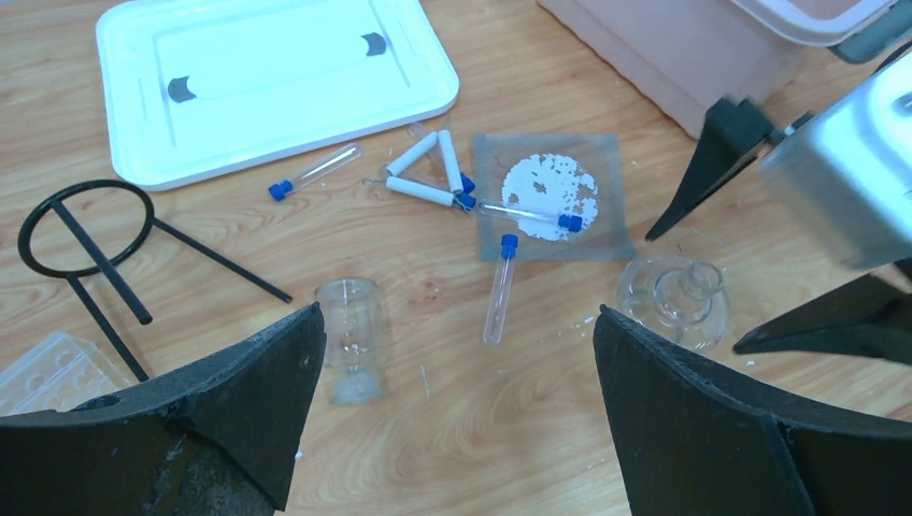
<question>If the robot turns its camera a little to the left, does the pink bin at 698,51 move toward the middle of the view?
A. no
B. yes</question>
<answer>A</answer>
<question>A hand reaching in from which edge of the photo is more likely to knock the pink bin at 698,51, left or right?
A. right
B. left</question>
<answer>A</answer>
